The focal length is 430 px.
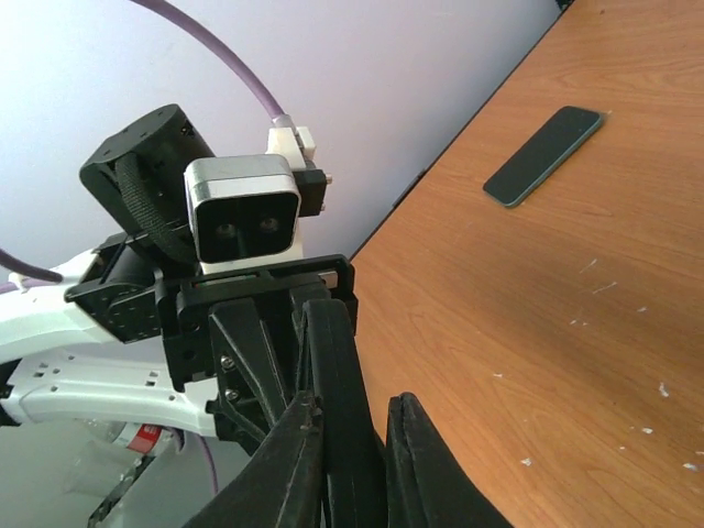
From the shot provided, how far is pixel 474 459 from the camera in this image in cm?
37.5

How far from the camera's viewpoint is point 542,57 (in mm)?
650

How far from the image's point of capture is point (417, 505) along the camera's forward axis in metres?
0.053

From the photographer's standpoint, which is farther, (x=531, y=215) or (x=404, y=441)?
(x=531, y=215)

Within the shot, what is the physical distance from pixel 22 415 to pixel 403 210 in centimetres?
53.1

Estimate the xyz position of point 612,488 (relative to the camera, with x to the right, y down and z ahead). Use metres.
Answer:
(0.181, 0.158, 0.296)

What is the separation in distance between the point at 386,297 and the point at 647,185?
32.0 centimetres

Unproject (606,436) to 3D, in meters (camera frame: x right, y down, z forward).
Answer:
(0.189, 0.129, 0.315)

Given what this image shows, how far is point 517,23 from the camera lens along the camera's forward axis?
2.426ft

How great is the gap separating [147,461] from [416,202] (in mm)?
669

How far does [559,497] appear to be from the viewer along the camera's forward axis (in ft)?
1.031

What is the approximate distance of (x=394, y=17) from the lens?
2.170ft

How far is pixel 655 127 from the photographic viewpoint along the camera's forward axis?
1.442 feet

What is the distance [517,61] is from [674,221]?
51.2 cm

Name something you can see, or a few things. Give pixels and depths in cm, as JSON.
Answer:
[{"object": "dark teal phone", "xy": [543, 155], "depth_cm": 51.7}]

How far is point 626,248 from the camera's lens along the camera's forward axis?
1.272ft

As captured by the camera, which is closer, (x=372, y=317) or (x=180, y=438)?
(x=372, y=317)

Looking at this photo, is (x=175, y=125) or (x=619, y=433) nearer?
(x=175, y=125)
